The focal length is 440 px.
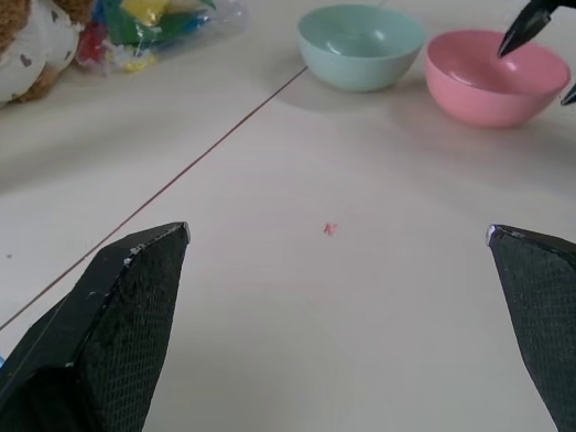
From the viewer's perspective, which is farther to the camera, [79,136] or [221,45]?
[221,45]

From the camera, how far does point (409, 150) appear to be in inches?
14.50

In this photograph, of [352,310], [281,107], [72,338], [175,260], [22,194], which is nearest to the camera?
[72,338]

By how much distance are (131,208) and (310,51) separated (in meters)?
0.220

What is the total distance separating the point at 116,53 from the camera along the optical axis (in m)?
0.444

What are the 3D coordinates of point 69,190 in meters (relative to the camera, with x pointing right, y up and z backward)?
(-0.168, 0.020, -0.336)

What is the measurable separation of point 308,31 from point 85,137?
0.794 ft

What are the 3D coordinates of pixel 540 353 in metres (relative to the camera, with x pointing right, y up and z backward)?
(0.047, -0.026, -0.081)

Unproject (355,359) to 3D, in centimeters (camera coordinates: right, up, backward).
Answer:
(3.7, -8.0, -24.4)

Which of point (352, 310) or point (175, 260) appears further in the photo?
point (352, 310)

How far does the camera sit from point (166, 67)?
45.8 cm

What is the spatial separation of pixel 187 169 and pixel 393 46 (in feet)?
0.821

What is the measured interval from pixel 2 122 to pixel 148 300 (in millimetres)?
403

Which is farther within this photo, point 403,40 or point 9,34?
point 403,40

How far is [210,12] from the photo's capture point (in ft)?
1.602

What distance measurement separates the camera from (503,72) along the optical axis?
414mm

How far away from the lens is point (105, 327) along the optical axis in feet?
0.210

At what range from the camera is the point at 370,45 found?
0.454 metres

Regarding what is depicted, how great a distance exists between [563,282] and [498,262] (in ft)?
0.076

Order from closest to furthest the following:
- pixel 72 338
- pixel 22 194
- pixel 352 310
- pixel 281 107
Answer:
pixel 72 338 < pixel 352 310 < pixel 22 194 < pixel 281 107

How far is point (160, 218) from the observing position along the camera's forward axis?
316mm

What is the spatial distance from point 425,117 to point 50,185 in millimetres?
328

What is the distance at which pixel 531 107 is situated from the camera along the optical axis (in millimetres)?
352
